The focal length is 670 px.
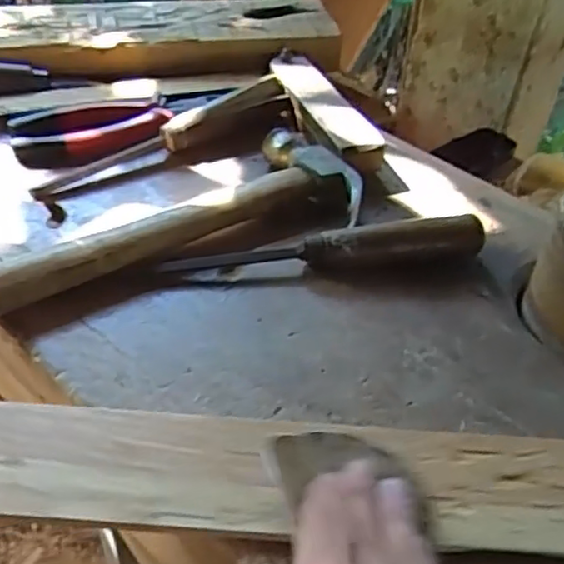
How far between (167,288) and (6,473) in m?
0.158

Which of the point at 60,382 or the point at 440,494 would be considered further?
the point at 60,382

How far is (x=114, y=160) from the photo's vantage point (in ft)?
1.744

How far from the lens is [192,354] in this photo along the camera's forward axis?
1.277 ft

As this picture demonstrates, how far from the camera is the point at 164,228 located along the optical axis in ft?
1.439

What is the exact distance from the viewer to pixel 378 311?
0.425 metres

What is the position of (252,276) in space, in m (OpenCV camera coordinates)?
(-0.019, -0.004, 0.444)

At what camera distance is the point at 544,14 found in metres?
0.677

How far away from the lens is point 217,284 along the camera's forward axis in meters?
0.439

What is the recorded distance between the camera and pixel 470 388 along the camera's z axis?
0.379 metres

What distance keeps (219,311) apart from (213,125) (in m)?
0.205

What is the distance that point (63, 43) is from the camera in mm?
629

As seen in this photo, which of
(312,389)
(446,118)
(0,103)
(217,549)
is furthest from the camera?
(446,118)

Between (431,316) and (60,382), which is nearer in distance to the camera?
(60,382)

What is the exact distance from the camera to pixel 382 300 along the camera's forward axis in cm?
43.3

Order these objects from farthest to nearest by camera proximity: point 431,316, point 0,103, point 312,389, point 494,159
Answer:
point 494,159
point 0,103
point 431,316
point 312,389

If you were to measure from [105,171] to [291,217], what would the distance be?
15.2cm

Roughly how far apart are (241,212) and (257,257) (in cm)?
4.2

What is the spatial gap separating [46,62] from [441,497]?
0.522m

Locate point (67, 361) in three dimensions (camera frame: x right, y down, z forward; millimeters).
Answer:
(-123, 45, 380)

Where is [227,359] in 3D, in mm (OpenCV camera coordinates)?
(-32, 45, 388)

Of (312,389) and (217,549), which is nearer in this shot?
(217,549)

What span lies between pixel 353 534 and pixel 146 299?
0.706 ft
